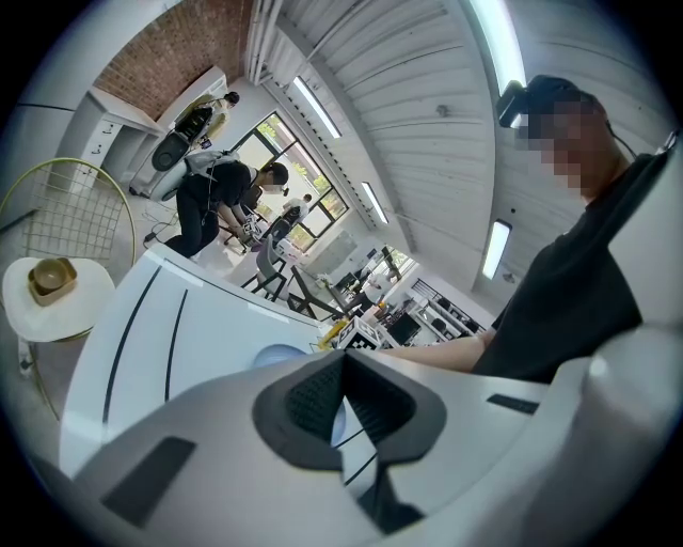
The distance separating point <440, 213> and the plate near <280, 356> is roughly 304 centimetres.
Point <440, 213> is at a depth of 245 centimetres.
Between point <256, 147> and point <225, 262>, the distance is 304 centimetres.
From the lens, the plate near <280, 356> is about 35 centimetres away.
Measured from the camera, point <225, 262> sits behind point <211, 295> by 152 centimetres.
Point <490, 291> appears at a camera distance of 263 centimetres.
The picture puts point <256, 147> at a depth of 297 centimetres.
